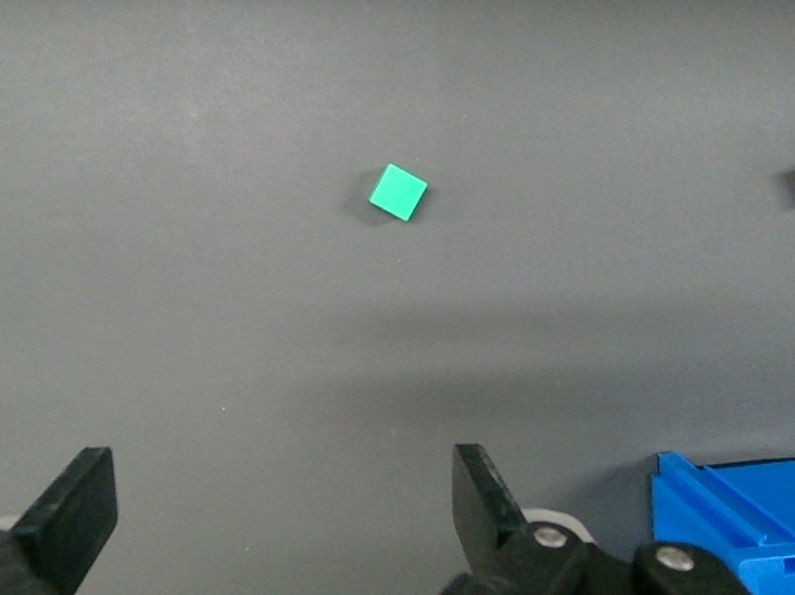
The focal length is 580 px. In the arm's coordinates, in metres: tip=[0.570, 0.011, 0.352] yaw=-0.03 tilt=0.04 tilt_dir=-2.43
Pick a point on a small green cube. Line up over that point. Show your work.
Small green cube: at (398, 191)
Where the gripper would land: (322, 290)
Gap right in the picture ≈ 0.065 m
Gap up in the picture ≈ 0.086 m
Picture right, in the arm's axes = (cos(yaw), sin(yaw)) = (cos(-0.03), sin(-0.03)) = (1.000, -0.030)
Picture up, in the arm's axes = (-sin(yaw), cos(yaw)) = (0.030, 1.000)
Move = gap right * picture right + gap up * picture up = 0.065 * (1.000, -0.030) + 0.086 * (0.030, 1.000) = (0.068, 0.084) m
Target = tip + move = (0.570, 0.011) + (0.068, 0.084) = (0.638, 0.095) m
Distance to move = sqrt(0.068^2 + 0.084^2) = 0.108 m
Lined up already (within 0.02 m)? 0.108 >= 0.02, so no
